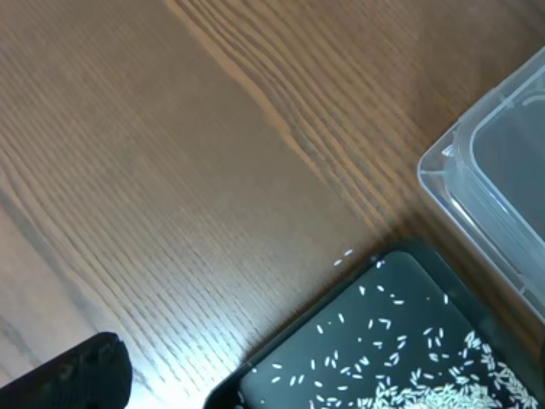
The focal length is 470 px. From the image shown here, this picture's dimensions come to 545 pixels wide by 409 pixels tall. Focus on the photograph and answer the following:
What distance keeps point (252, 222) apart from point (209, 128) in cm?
8.0

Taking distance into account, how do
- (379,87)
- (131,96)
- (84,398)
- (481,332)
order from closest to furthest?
(84,398), (481,332), (379,87), (131,96)

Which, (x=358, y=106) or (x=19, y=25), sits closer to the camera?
(x=358, y=106)

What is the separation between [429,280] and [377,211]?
6.3 centimetres

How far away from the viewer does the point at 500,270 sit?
32.6 centimetres

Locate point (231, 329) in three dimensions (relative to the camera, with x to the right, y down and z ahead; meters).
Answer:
(-0.029, 0.091, 0.352)

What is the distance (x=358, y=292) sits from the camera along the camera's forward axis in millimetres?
337

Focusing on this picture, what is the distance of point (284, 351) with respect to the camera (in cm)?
34.0

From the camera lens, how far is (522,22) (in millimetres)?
342

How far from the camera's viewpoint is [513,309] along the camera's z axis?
0.32m

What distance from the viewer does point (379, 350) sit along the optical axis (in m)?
0.33

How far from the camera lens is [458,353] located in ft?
1.06

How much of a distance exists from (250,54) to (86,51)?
130mm

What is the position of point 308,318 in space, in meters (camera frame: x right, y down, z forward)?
(0.026, 0.081, 0.340)

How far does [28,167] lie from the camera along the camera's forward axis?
0.39 meters

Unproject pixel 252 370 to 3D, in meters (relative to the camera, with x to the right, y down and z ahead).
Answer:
(-0.013, 0.118, 0.342)

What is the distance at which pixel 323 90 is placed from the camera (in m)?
0.36

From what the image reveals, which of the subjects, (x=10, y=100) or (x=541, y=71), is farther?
(x=10, y=100)

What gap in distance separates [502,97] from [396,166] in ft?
0.32

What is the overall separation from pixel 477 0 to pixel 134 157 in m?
0.29

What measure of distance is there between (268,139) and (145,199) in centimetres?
10.3

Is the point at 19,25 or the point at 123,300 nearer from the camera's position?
the point at 123,300

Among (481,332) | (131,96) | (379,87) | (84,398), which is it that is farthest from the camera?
(131,96)
